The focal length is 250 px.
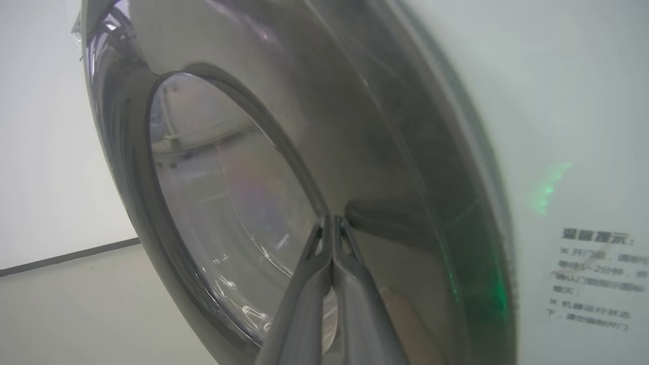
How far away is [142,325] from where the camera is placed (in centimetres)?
76.7

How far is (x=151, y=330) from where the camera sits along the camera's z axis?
29.85 inches
